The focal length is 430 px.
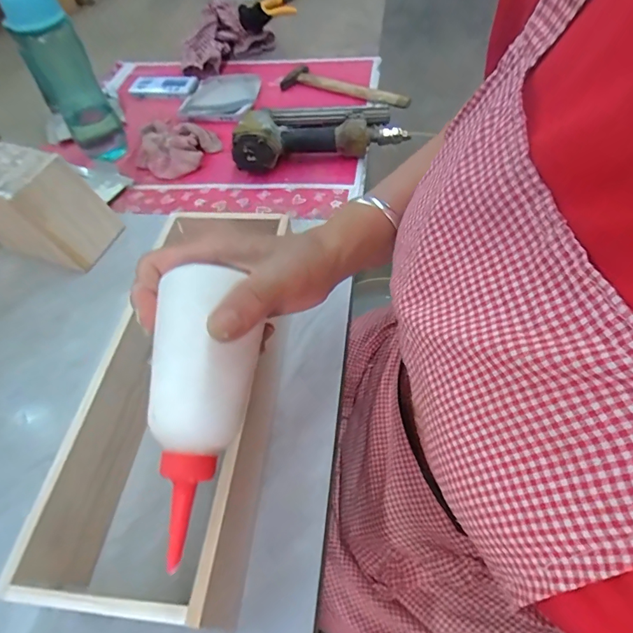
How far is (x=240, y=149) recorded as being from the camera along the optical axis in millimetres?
598

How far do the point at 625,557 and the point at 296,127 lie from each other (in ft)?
2.113

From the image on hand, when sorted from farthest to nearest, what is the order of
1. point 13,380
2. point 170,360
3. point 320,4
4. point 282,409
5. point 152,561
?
point 320,4, point 13,380, point 282,409, point 152,561, point 170,360

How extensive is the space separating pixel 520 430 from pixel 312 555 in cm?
23.2

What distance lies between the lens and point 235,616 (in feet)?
1.013

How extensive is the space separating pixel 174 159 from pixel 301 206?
232 mm

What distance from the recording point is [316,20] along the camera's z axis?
965mm

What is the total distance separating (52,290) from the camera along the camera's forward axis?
521 mm

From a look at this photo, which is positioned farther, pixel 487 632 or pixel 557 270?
pixel 487 632

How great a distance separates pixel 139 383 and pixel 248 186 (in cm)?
35.3

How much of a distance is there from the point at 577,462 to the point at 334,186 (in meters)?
0.520

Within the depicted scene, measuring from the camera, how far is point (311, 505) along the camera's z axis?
0.349 metres

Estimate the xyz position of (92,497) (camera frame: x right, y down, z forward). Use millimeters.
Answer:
(-170, 137, 324)

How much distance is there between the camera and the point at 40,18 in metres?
0.534

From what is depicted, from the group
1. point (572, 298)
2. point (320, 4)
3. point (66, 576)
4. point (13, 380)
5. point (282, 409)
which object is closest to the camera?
point (572, 298)

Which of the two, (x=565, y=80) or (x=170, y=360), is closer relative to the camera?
(x=565, y=80)

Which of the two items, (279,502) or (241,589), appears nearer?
(241,589)

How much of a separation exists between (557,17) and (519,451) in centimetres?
18.9

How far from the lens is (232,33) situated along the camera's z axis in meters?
0.911

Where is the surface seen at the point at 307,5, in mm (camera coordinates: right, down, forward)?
(-22, -750, 1032)

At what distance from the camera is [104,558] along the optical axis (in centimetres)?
33.5

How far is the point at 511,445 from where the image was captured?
0.166m

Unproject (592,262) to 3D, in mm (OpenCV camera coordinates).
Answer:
(97, -19, 150)
